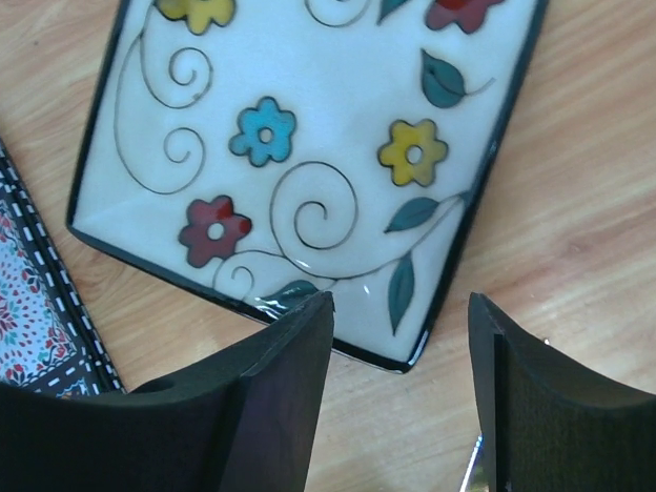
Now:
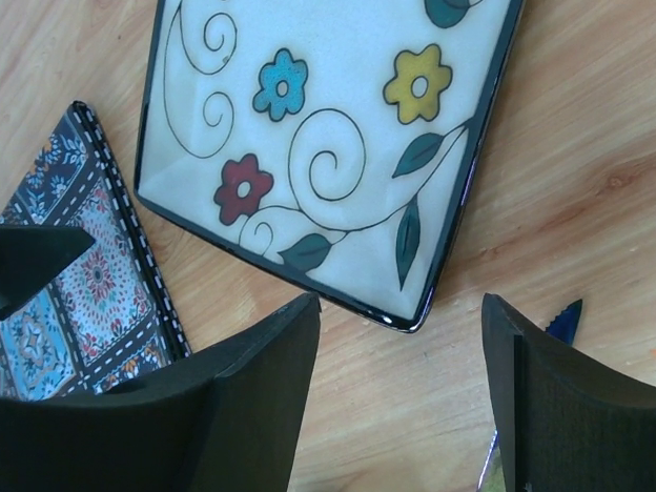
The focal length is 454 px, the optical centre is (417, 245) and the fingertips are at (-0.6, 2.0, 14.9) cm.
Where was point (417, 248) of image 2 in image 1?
[411, 298]
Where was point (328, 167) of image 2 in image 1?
[316, 217]
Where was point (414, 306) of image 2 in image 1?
[408, 349]
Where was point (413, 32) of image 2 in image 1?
[409, 105]
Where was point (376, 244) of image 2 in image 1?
[367, 292]
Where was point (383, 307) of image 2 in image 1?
[375, 350]
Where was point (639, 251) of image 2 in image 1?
[590, 303]
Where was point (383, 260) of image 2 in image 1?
[374, 307]
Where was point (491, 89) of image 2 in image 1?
[484, 168]
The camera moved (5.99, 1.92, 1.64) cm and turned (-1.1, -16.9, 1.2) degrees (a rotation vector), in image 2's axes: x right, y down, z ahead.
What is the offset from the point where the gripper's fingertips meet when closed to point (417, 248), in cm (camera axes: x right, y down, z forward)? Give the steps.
Same point in image 1: (411, 298)
Lens distortion: small
With the camera's turn undone = (411, 298) rotated by (1.1, 16.9, -1.2) degrees = (549, 290)
Parallax in x = 549 - 417 = 132 px
Pixels from centre = 549 - 417 = 132 px
Depth = (focal length * move right - pixels from centre * move ahead) / parallax = (454 * 5.99 - 132 * 1.64) / 132 = (2719.46 - 216.48) / 132 = 2502.98 / 132 = 19.0 cm
Right of the camera = (x - centre x) * depth / focal length = (417 - 417) * 19.0 / 454 = 0.0 cm
Down from the camera = (y - centre y) * depth / focal length = (248 - 245) * 19.0 / 454 = 0.1 cm
From the fingertips = (right, down, depth) - fingertips = (0.0, 0.1, 19.0) - (-0.6, 2.0, 14.9) = (0.6, -1.9, 4.1) cm
Between the fingers? no
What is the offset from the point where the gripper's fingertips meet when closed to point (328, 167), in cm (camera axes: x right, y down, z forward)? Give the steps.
Same point in image 1: (316, 217)
Lens distortion: small
With the camera's turn undone = (316, 217) rotated by (1.1, 16.9, -1.2) degrees = (451, 210)
Parallax in x = 451 - 328 = 123 px
Pixels from centre = 451 - 417 = 34 px
Depth = (focal length * move right - pixels from centre * move ahead) / parallax = (454 * 5.99 - 34 * 1.64) / 123 = (2719.46 - 55.76) / 123 = 2663.7 / 123 = 21.7 cm
Right of the camera = (x - centre x) * depth / focal length = (328 - 417) * 21.7 / 454 = -4.3 cm
Down from the camera = (y - centre y) * depth / focal length = (167 - 245) * 21.7 / 454 = -3.7 cm
From the fingertips = (right, down, depth) - fingertips = (-4.3, -3.7, 21.7) - (-0.6, 2.0, 14.9) = (-3.7, -5.7, 6.8) cm
Between the fingers? no
